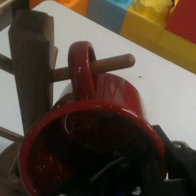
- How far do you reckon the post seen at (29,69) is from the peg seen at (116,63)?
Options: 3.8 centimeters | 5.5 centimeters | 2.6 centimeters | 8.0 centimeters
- 5.5 centimeters
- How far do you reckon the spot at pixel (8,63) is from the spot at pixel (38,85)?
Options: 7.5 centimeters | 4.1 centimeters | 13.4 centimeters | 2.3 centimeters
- 2.3 centimeters
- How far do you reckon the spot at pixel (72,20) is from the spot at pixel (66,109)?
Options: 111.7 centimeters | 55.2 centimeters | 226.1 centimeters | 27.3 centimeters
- 55.2 centimeters
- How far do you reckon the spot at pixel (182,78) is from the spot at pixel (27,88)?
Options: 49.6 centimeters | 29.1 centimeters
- 49.6 centimeters
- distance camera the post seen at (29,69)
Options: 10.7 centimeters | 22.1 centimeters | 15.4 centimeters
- 15.4 centimeters
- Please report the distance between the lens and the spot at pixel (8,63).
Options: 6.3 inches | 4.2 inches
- 6.3 inches
